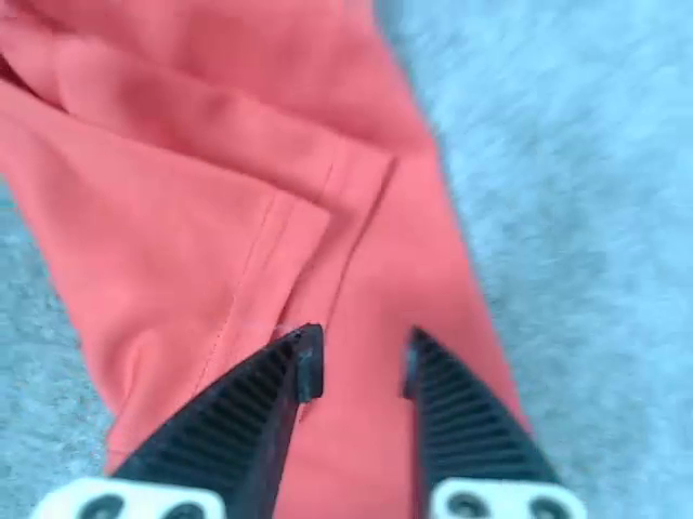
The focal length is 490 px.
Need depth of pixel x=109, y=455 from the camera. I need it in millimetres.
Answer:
168 mm
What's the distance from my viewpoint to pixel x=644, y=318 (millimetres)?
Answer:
195 mm
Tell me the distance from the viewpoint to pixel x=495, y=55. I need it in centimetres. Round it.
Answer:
16 cm
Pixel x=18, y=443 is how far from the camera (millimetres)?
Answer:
169 mm
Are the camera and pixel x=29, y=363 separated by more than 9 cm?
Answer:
yes
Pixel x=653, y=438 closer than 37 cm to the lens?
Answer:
yes
